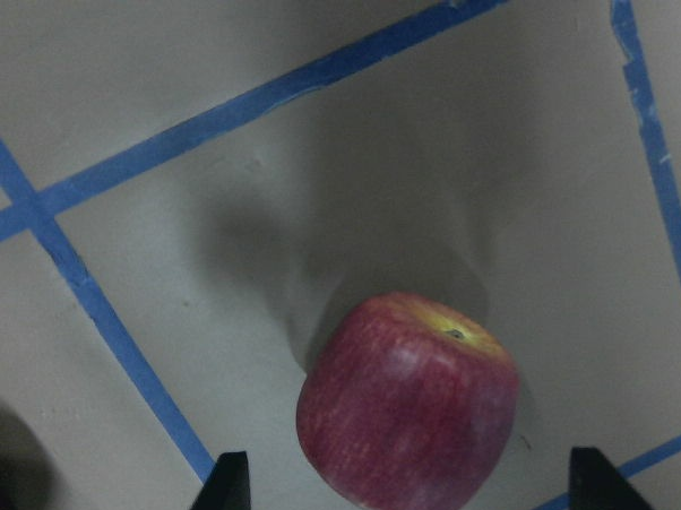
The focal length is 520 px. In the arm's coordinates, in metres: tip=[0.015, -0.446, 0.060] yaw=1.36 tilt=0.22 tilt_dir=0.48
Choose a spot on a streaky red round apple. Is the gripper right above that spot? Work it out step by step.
Streaky red round apple: pixel (405, 407)
Where the gripper would land: (397, 438)
Offset right in the picture ~ 0.003 m
Offset up in the picture ~ 0.011 m
Picture right, in the arm's axes = (cos(yaw), sin(yaw)) = (cos(1.36), sin(1.36)) = (0.209, 0.978)
Picture up, in the arm's axes = (-sin(yaw), cos(yaw)) = (-0.978, 0.209)
Move = offset right * picture right + offset up * picture up = 0.003 * (0.209, 0.978) + 0.011 * (-0.978, 0.209) = (-0.010, 0.005) m
Target = tip + move = (0.015, -0.446) + (-0.010, 0.005) = (0.005, -0.441) m
Length of the move = sqrt((-0.010)**2 + 0.005**2) = 0.011 m
Lined up (within 0.02 m)? 0.011 < 0.02, so yes
